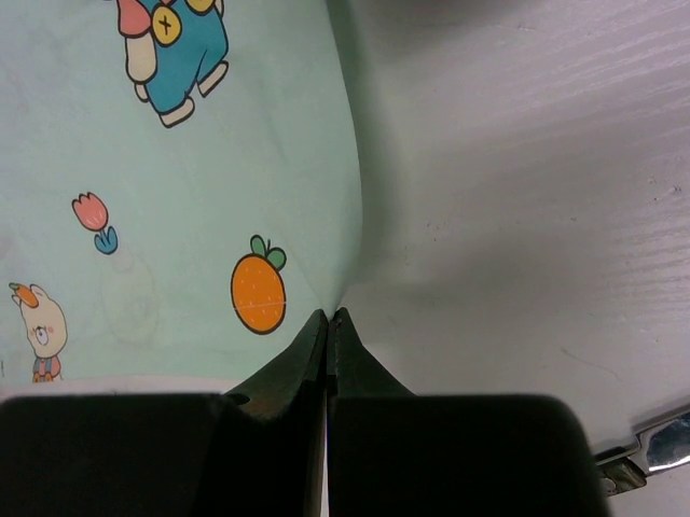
What is the distance between the camera and pixel 486,245? Answer in millimeters.
Answer:
148mm
distance from pixel 486,245 to pixel 375,112? Answer in millimeters.
Answer:
60mm
Camera-to-pixel 375,112 range? Answer in millimeters.
Answer:
146mm
